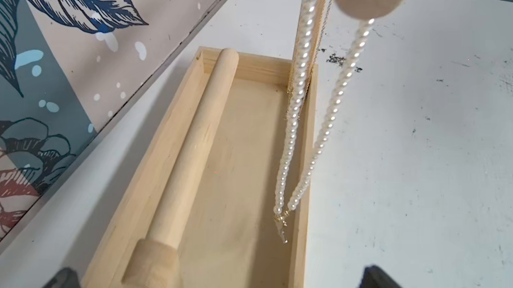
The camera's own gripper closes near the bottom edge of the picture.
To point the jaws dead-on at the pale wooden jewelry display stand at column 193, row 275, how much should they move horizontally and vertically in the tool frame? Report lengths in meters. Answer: Left: 0.020 m, then down: 0.148 m
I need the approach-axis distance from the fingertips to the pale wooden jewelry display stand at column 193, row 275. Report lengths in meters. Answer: 0.106 m
